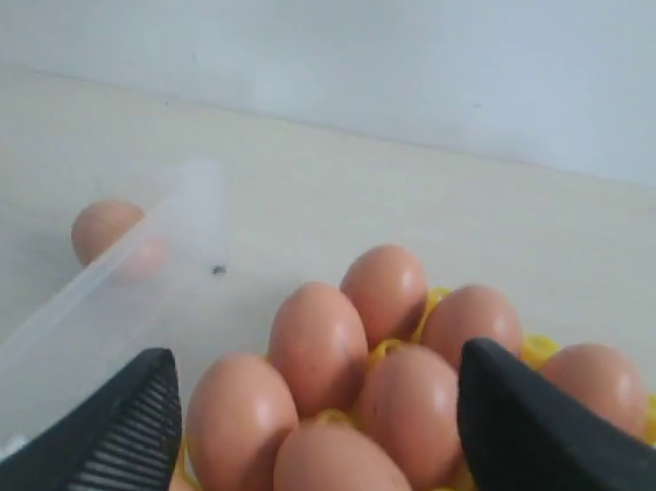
Sideways distance, fingertips to the tray near 539,346?
[A] 10.1 cm right
[B] 10.1 cm left
A
How far past the fingertips, in the pointing direction, is the tray near 539,346?
[A] 5.5 cm
[B] 11.9 cm
[C] 2.6 cm
B
